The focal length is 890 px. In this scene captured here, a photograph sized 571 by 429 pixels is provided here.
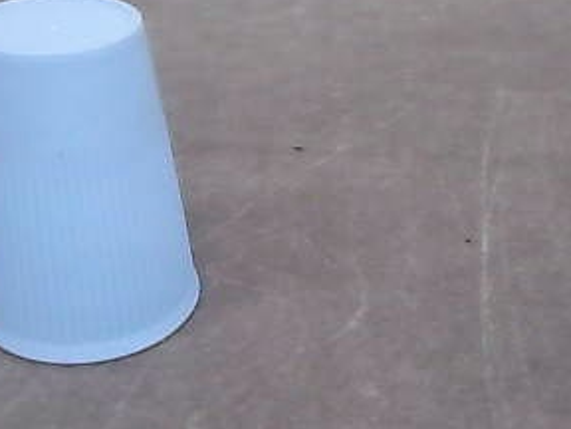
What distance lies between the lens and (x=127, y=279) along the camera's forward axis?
1.005 feet

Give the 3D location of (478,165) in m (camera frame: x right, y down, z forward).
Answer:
(0.094, -0.024, 0.441)

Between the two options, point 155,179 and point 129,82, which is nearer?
point 129,82

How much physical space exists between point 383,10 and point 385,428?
416mm

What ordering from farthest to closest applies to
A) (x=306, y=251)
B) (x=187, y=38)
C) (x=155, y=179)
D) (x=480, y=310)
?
(x=187, y=38) → (x=306, y=251) → (x=480, y=310) → (x=155, y=179)

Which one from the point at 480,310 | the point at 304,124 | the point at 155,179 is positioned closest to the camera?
the point at 155,179

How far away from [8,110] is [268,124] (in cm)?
21.8

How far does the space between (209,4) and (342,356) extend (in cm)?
39.3

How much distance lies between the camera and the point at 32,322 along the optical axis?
12.04 inches

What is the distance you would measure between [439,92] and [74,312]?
28.7 cm

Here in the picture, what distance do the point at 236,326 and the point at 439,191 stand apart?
0.136 metres

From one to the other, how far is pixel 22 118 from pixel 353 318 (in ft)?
0.458

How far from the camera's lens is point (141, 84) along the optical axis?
294 mm

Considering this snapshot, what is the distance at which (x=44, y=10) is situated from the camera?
0.300 metres

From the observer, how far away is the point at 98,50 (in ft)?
0.902

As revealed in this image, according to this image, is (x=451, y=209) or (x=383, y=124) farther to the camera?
(x=383, y=124)

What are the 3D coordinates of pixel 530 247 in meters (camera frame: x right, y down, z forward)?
(0.103, 0.014, 0.378)

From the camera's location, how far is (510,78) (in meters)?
0.537

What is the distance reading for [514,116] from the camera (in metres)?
0.492

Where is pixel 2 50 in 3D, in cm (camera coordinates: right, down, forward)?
(-8.4, -4.9, 27.0)

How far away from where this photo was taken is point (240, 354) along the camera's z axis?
31.7 cm

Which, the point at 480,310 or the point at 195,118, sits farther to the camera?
the point at 195,118

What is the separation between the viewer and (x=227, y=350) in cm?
31.9
